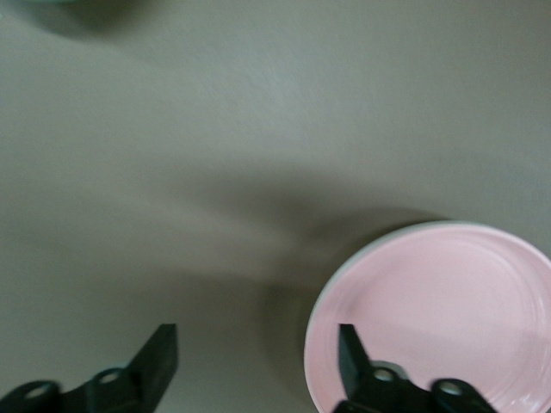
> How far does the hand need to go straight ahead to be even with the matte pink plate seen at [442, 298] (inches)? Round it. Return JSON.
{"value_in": 4}
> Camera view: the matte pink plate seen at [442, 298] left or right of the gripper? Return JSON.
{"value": "right"}
